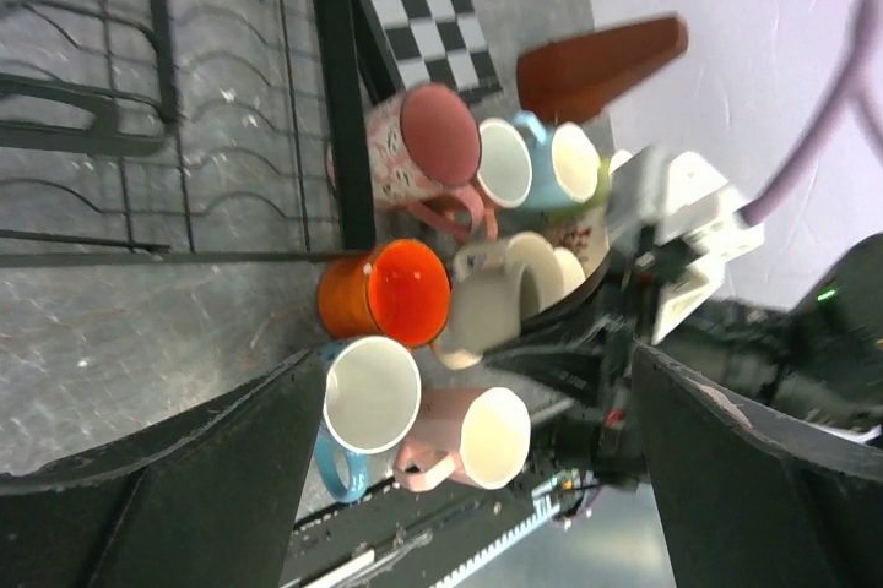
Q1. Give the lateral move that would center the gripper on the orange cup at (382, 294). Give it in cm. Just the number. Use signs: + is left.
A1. 7.9

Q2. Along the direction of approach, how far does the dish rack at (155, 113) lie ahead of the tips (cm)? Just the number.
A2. 25.1

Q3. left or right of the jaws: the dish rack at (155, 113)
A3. left

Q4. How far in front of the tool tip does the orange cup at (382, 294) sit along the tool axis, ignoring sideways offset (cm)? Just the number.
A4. 19.4

